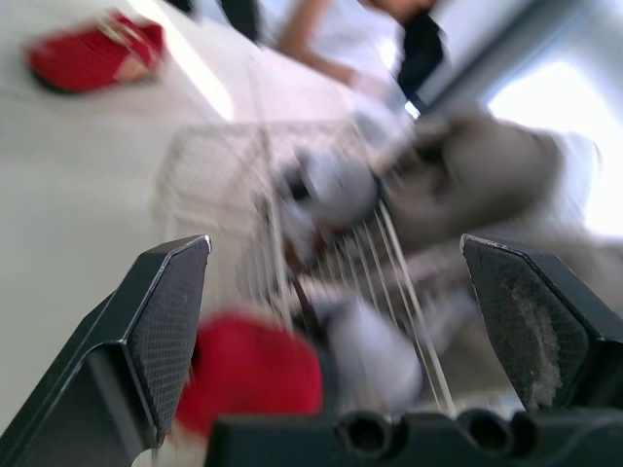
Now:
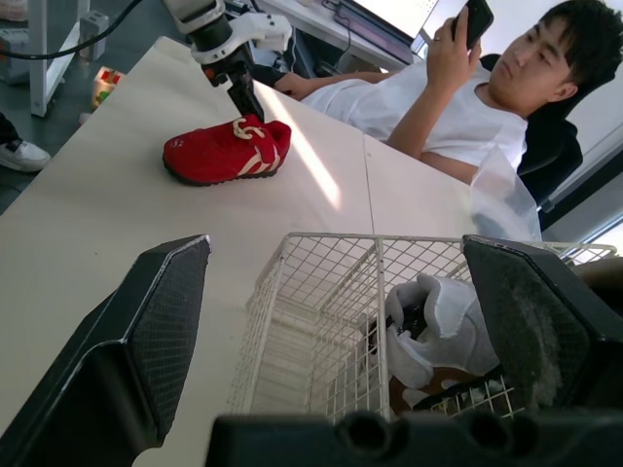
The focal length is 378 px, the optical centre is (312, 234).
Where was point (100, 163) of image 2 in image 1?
out of view
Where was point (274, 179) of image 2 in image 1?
[156, 85]
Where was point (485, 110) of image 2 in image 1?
[362, 11]
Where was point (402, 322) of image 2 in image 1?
[285, 193]
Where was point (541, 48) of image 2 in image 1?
out of view
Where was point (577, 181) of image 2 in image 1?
[443, 80]
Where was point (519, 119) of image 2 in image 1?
[394, 22]
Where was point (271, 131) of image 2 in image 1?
[144, 32]
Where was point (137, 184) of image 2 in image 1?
[1, 94]
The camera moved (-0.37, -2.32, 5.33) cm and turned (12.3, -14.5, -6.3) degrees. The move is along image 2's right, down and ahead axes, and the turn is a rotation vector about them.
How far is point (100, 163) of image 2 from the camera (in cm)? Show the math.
Match in image 1: out of view, so can't triangulate
Depth by eye ≈ 38.8 cm
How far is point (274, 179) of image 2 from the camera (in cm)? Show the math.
Match in image 1: (156, 85)
Lens distortion: small
With the camera's turn undone = (156, 85) rotated by (-12.3, 14.5, 6.3) degrees = (276, 170)
Parallax in y = 170 - 179 = -9 px, too small to triangulate
Depth by eye ≈ 49.6 cm
